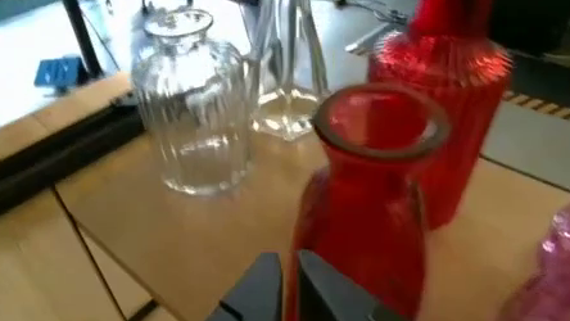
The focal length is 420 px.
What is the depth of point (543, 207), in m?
0.228
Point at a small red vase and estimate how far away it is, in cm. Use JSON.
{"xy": [381, 126], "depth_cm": 12.6}
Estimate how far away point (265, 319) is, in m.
0.068
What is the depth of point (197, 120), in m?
0.218
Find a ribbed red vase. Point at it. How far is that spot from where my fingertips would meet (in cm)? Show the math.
Where the fingertips would meet: pixel (288, 266), depth: about 10.9 cm
Ribbed red vase: pixel (440, 57), depth: about 16.6 cm
Ahead = object depth - fingertip depth = 16.6 - 10.9 = 5.7 cm
Right of the fingertips: about 6.7 cm
Down from the fingertips: about -7.4 cm
Straight-line distance = sqrt(ahead^2 + right^2 + down^2) = sqrt(5.7^2 + 6.7^2 + (-7.4)^2) = 11.5 cm
